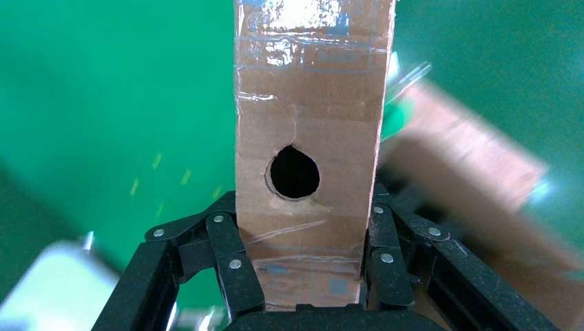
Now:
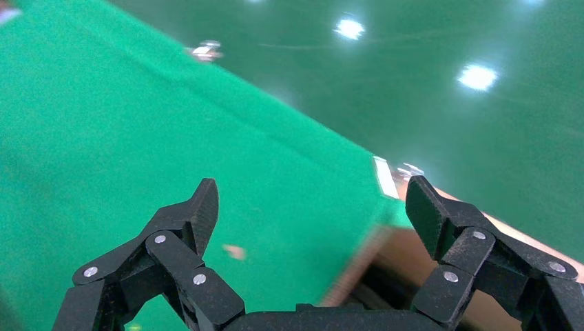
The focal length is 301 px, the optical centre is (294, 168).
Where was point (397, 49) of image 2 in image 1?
out of view
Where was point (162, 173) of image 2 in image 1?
[162, 65]
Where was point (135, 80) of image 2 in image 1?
out of view
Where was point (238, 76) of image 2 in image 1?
out of view
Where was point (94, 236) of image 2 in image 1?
[100, 133]
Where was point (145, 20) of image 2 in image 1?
out of view
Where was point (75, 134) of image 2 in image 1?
[43, 14]
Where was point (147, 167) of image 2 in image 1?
[143, 59]
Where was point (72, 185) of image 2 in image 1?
[61, 78]
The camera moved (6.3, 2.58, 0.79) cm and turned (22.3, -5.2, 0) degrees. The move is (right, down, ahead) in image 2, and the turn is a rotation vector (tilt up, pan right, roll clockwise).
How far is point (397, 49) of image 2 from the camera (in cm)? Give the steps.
Same point in image 1: out of view, so can't triangulate
Estimated depth ≈ 55.5 cm
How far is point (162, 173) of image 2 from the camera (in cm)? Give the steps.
Same point in image 1: (162, 65)
Lens distortion: small
With the camera's turn undone = (162, 65) rotated by (-22.3, 5.2, 0) degrees = (199, 187)
Disparity in x = 199 - 162 = 37 px
Pixels from centre = 199 - 294 = -95 px
Depth = (focal length × move right - pixels from centre × move ahead) / disparity = (301 × 6.3 - (-95) × 0.79) / 37 = (1896.3 - (-75.05)) / 37 = 1971.35 / 37 = 53.3 cm
